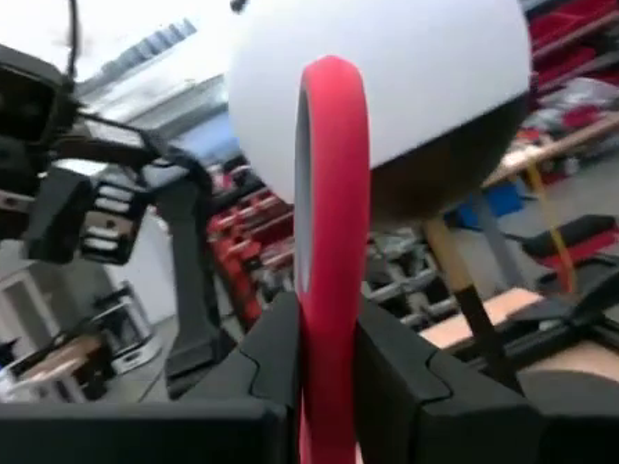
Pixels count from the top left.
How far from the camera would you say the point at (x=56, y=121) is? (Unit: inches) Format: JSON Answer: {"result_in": 10.6}
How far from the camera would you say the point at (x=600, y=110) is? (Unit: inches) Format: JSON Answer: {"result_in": 86.3}
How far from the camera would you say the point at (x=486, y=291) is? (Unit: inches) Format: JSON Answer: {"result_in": 102.5}
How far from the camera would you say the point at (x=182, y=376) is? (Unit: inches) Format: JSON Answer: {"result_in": 17.7}
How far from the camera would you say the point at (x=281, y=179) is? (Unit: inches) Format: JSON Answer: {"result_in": 11.3}
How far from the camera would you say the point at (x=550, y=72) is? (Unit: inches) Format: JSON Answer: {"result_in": 159.1}
